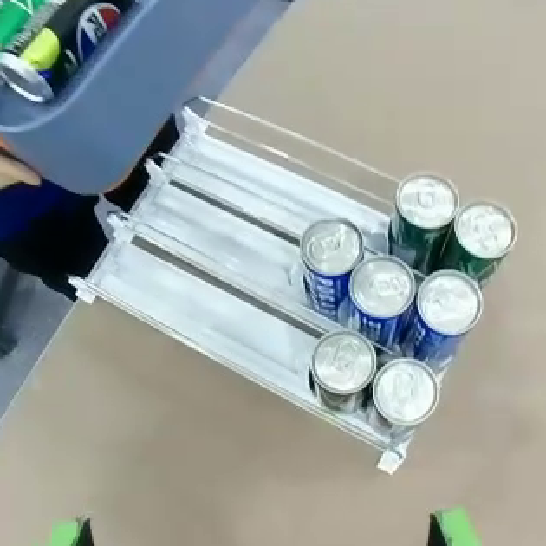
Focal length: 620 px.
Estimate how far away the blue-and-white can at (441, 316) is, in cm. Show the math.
Real size ≈ 4.5 cm
Edge pixels: (417, 304), (468, 330)
Size in pixels = √((468 − 417)² + (330 − 304)²) = 57 px
Depth = focal length × real size ÷ size in pixels = 620 × 4.5 ÷ 57 = 48.9 cm
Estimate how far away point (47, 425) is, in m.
0.63
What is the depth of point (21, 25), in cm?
38.1
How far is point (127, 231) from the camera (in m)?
0.67
